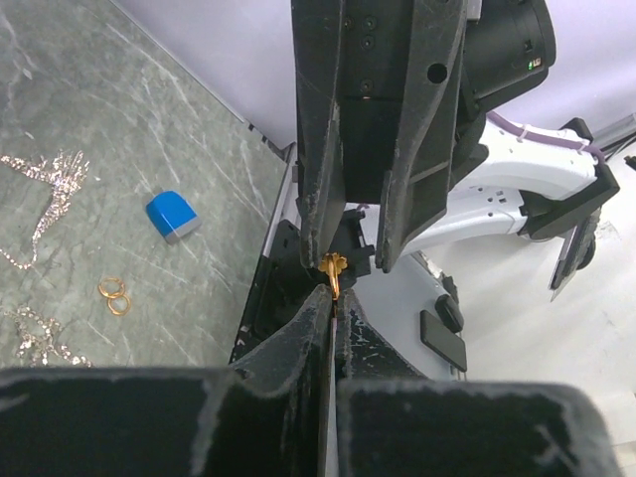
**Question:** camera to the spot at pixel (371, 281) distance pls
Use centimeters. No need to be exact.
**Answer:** 78

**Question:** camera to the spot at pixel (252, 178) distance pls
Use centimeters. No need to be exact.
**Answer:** 66

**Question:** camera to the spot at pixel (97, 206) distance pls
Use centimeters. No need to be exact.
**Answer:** 45

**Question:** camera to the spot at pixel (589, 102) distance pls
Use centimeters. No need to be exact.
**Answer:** 65

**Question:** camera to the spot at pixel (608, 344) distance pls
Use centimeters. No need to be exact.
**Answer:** 126

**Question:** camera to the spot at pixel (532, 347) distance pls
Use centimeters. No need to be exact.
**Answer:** 131

